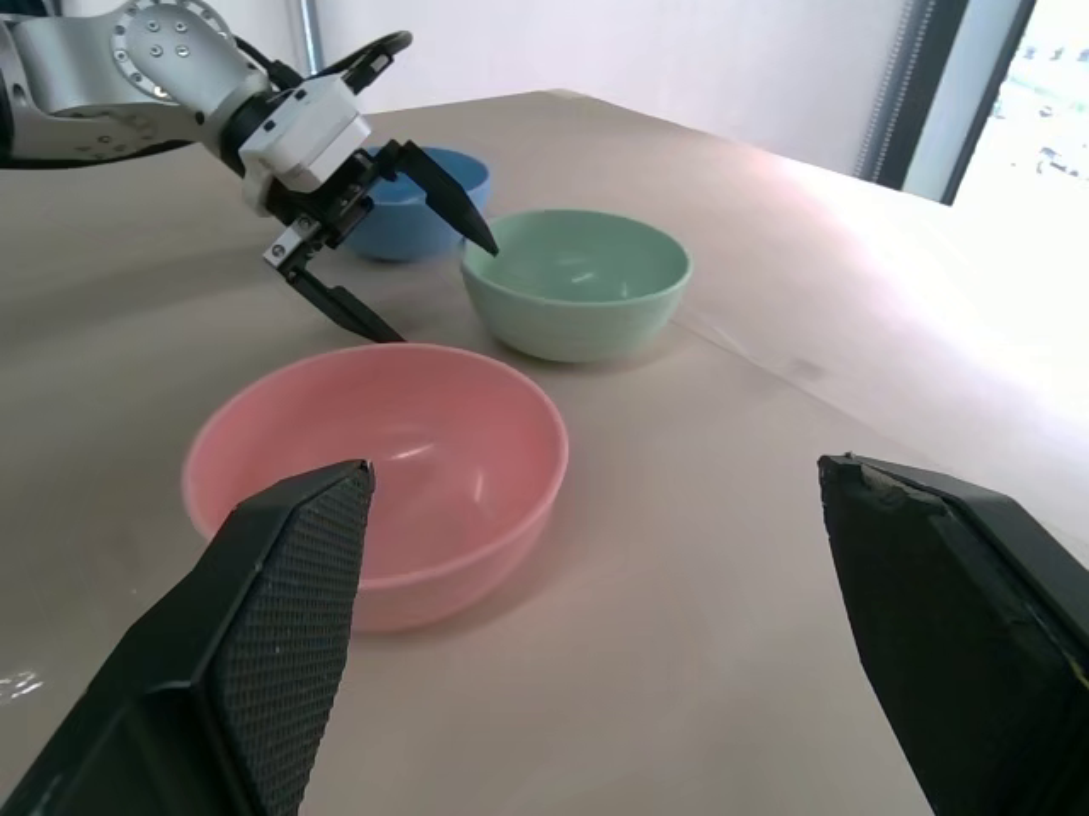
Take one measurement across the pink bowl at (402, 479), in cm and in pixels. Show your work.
True size: about 12.5 cm
Edge pixels: (250, 386), (525, 555)
Apparent size = sqrt((525 - 250)^2 + (555 - 386)^2) = 323 px
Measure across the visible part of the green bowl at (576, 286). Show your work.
True size: about 11.6 cm
Edge pixels: (467, 286), (684, 286)
Apparent size = 684 - 467 = 217 px
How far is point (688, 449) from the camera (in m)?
0.323
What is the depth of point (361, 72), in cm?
31.7
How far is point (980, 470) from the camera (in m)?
0.316
